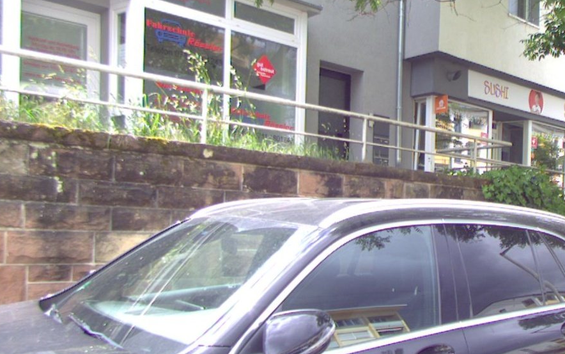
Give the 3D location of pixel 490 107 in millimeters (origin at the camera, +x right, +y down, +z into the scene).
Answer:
(4291, -1396, 12817)

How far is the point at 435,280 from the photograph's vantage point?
2560mm

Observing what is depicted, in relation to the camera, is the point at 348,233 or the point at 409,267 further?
the point at 409,267

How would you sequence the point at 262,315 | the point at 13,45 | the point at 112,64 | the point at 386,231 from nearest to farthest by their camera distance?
1. the point at 386,231
2. the point at 262,315
3. the point at 13,45
4. the point at 112,64

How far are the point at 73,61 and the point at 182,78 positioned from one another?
759mm

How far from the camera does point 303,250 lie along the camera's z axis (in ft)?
7.39

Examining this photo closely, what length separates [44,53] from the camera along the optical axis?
171 inches

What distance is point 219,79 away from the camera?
507cm

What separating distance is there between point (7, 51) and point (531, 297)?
3384 millimetres

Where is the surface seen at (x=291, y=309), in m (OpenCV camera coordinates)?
(0.05, 0.72, 3.58)

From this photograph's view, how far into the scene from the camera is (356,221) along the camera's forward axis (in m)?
2.24

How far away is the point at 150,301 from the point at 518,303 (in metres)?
1.93

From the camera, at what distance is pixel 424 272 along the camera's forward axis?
2.62 metres

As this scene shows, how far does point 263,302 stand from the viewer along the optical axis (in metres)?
3.70

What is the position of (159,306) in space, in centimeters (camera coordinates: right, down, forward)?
(-63, 65, 338)

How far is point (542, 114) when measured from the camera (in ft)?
45.0

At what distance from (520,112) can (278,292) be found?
11.0 m

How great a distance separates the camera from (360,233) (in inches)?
96.8

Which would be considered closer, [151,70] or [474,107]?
[151,70]

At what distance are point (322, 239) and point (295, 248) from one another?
13 cm

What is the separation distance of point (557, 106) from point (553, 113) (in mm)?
207

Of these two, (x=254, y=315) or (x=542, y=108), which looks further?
(x=542, y=108)

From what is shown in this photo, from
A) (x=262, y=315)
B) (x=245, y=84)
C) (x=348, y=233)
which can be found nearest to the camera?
(x=348, y=233)
